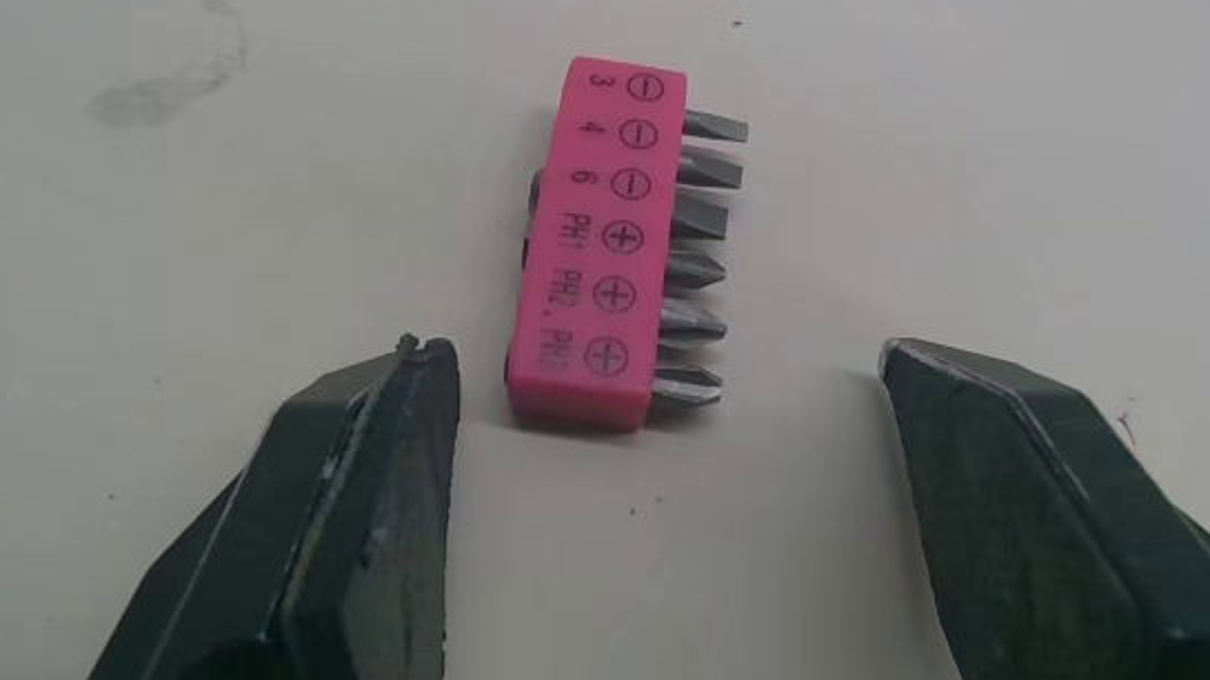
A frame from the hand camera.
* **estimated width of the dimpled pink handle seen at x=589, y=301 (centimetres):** 1.5
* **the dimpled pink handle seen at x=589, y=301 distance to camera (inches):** 3.7
